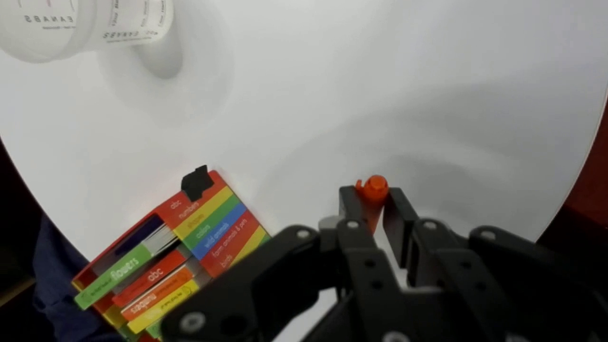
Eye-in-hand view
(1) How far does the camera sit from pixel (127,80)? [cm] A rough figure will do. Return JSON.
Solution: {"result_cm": 34}
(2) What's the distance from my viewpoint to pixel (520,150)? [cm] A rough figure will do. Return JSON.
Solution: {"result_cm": 28}
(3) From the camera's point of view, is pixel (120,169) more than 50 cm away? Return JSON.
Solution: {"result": false}
